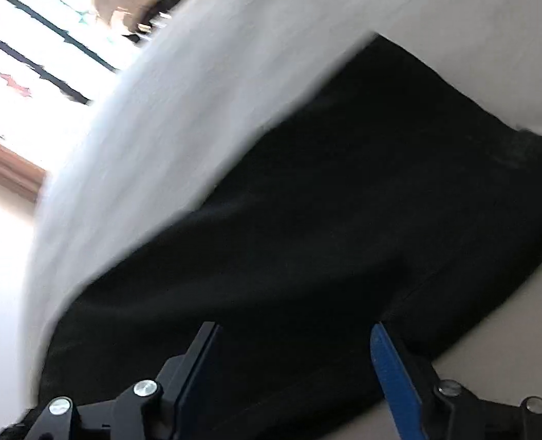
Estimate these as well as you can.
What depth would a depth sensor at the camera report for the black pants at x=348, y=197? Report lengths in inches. 7.0 in
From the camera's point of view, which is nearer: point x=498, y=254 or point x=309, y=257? point x=498, y=254
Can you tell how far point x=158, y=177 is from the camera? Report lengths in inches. 13.9 in
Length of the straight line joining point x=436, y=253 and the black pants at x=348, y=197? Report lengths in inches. 2.5 in
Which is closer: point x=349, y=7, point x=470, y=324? point x=470, y=324
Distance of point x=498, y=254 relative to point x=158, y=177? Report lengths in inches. 13.4 in
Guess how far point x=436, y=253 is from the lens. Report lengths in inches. 5.0 in
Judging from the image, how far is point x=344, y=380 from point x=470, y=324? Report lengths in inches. 2.6 in
